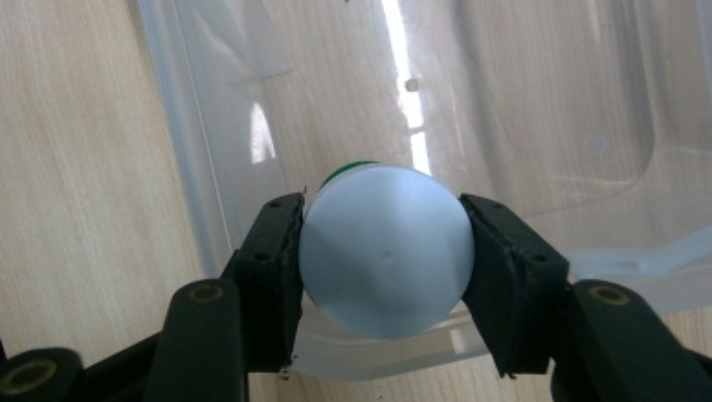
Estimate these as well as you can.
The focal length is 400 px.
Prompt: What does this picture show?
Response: A black two-fingered gripper holds an object with a round, pale end above a clear plastic container on a light wood-grain surface.

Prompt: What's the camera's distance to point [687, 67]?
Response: 18.9 centimetres

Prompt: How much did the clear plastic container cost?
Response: I can't tell its price from the photo.

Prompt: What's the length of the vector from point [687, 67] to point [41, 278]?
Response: 32.4 centimetres

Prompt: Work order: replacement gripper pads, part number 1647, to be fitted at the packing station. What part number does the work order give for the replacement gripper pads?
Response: The part number is 1647.

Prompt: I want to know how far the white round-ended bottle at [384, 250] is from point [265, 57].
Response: 13.3 centimetres

